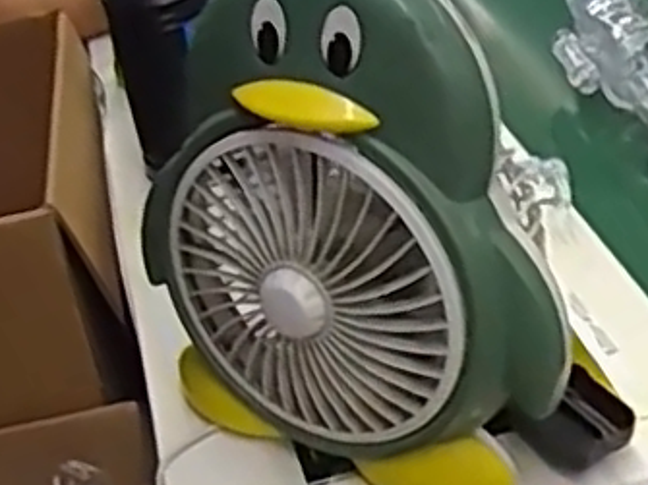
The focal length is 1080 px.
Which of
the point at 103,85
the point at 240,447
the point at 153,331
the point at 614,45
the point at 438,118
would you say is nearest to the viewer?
the point at 438,118

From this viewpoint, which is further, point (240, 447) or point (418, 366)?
point (240, 447)

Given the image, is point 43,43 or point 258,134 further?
point 43,43

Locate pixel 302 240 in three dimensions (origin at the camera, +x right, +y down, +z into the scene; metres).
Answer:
(-0.011, -0.001, 0.557)

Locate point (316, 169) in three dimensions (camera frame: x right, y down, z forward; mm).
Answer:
(-4, -36, 532)

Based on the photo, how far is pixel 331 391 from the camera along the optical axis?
590 millimetres

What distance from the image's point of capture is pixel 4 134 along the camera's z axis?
3.895ft

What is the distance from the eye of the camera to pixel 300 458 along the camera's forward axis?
0.639 meters

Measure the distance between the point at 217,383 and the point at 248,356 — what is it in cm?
4.5

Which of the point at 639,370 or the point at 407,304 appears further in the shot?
the point at 639,370

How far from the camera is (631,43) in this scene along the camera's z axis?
37.05 inches

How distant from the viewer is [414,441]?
1.915 feet

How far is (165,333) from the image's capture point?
0.833m

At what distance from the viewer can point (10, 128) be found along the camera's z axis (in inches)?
46.67

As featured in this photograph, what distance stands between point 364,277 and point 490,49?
700 millimetres

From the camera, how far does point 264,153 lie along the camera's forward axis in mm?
549

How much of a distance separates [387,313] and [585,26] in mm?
523

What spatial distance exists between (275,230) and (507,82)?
669mm

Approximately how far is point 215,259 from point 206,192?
0.040 meters

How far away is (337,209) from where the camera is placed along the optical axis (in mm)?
534

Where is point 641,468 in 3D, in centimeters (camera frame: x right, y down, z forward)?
(17.6, 12.6, 61.0)

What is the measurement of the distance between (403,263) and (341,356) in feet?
0.236

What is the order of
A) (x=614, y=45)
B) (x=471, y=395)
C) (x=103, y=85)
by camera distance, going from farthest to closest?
(x=103, y=85), (x=614, y=45), (x=471, y=395)
